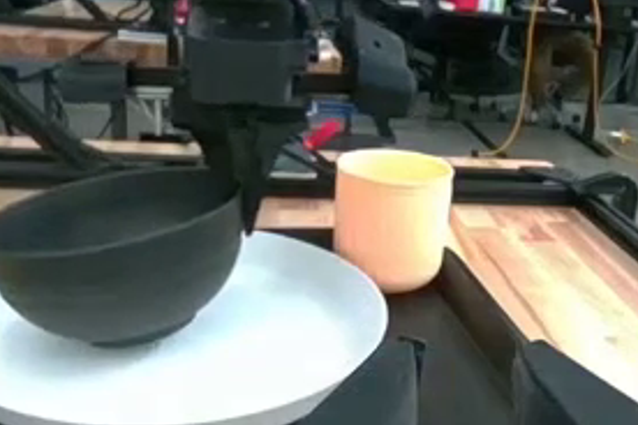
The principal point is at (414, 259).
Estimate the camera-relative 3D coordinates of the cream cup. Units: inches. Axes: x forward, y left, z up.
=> (21.1, 0.4, 1.1)
